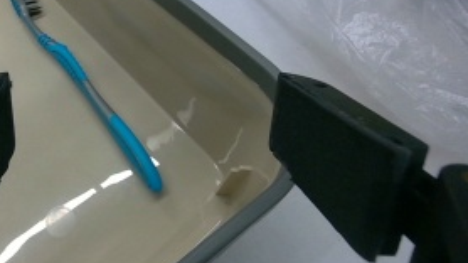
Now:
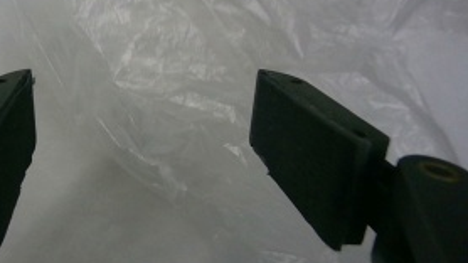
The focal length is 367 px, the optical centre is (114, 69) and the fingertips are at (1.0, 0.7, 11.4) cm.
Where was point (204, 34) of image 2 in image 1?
[443, 56]
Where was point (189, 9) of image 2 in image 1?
[431, 38]
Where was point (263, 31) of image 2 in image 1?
out of view
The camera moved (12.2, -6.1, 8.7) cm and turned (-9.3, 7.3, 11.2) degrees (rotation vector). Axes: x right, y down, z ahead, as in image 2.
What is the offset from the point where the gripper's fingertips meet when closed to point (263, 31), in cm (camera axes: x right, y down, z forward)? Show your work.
Match in image 1: out of view, so can't triangulate
Depth ≈ 16.3 cm
Right of the camera = (x − centre x) × depth / focal length = (263 − 114) × 16.3 / 367 = 6.6 cm
Down from the camera = (y − centre y) × depth / focal length = (31 − 69) × 16.3 / 367 = -1.7 cm
Offset = (right, down, depth) − fingertips = (6.6, -1.7, 16.3) − (1.0, 0.7, 11.4) = (5.6, -2.4, 4.9) cm
Is that point where the fingertips would close? no
